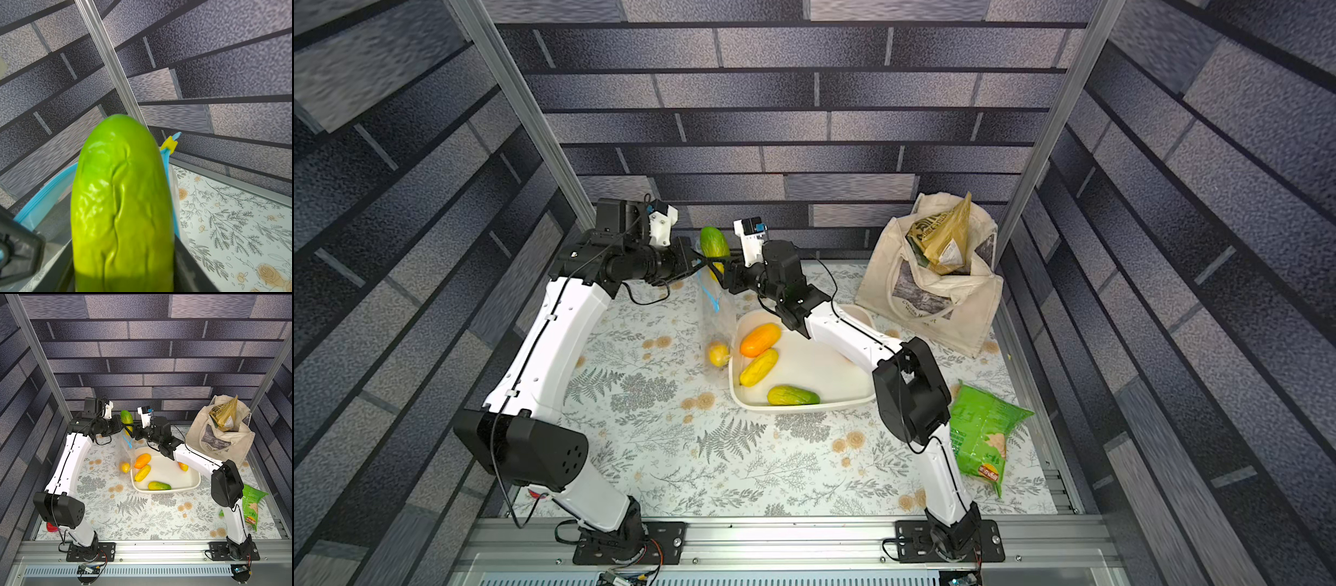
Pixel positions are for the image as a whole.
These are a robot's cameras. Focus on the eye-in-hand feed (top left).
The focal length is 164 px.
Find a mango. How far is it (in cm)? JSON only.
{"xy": [122, 202], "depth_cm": 6.7}
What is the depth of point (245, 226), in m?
0.337
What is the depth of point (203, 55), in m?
0.326
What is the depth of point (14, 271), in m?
0.075
